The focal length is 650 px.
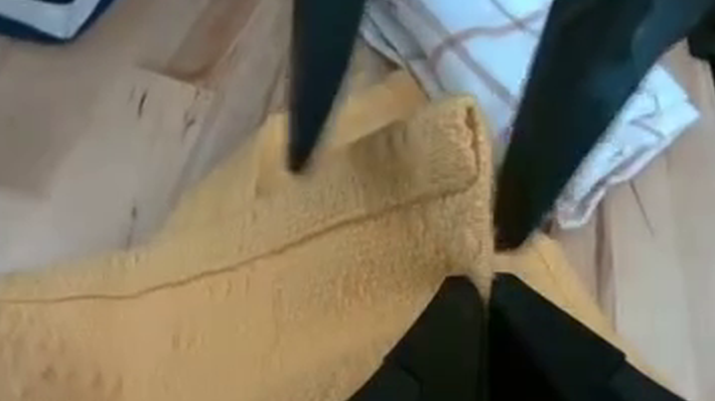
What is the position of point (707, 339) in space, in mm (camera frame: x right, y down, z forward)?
(184, 73, 330)

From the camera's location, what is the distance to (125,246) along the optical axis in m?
0.267

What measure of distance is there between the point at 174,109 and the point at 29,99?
6.0 cm

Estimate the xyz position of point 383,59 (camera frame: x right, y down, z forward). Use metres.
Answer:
(0.015, -0.080, 0.368)

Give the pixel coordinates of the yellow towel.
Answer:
(446, 224)

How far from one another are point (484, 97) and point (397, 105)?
0.152 feet

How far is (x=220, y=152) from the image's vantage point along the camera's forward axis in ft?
0.998

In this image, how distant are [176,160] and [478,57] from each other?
0.527 ft

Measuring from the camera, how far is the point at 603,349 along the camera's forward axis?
0.239 feet

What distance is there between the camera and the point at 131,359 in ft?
0.736

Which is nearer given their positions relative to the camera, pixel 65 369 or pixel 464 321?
pixel 464 321

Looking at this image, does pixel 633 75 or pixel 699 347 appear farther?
pixel 699 347

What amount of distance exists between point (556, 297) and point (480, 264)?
0.648 ft

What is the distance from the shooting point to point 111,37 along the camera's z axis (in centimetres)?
32.2

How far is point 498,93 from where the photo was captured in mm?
330

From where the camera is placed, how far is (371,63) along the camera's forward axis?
0.365 metres

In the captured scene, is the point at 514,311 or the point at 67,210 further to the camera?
the point at 67,210

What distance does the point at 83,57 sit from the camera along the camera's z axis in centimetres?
31.1
